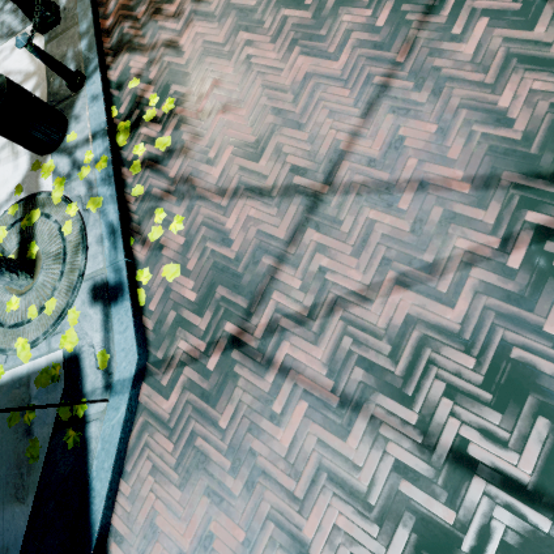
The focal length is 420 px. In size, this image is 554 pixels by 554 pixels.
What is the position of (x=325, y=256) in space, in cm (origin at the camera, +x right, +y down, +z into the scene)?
(40, -19, 355)

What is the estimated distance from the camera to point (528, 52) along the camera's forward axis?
3.24 meters

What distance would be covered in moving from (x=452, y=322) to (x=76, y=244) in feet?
12.2

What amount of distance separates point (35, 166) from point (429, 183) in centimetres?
452

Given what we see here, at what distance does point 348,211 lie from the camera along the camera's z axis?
11.7 ft

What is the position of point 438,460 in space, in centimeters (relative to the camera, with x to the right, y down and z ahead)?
(106, 119, 304)

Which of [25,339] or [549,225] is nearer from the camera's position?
[549,225]

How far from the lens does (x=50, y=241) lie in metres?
4.56

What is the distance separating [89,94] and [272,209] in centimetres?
301

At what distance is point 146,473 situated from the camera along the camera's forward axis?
380 centimetres

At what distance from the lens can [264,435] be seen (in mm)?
3487

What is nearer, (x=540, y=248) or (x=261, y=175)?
(x=540, y=248)

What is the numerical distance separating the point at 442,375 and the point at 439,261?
808 millimetres

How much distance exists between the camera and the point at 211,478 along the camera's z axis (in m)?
3.58

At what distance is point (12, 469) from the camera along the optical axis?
4.16 m

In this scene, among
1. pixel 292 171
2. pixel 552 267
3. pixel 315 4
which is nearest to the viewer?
pixel 552 267

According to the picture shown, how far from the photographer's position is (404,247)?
3.34 m

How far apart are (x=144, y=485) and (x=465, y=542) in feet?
8.09

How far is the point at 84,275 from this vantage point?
14.1 ft

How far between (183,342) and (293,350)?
3.46 ft

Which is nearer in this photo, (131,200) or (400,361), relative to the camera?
(400,361)

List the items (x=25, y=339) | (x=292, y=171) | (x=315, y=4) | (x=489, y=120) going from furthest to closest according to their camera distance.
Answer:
1. (x=25, y=339)
2. (x=315, y=4)
3. (x=292, y=171)
4. (x=489, y=120)

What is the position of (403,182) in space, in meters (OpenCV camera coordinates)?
(1.03, -0.80, 3.43)
